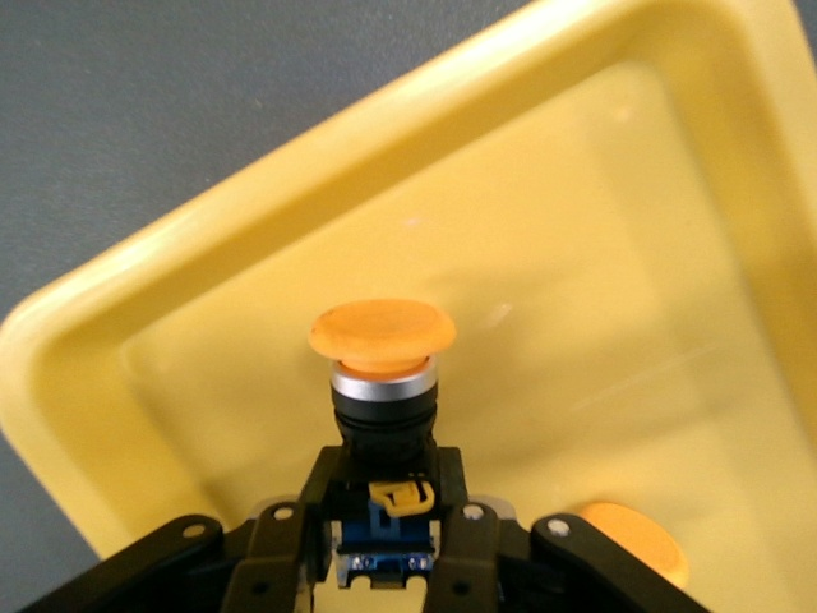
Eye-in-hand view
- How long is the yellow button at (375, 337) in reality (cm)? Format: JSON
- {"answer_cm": 3.8}
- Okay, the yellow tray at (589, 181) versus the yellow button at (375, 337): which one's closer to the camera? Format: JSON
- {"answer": "yellow button"}
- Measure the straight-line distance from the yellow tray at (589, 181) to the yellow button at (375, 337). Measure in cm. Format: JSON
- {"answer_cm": 9.6}
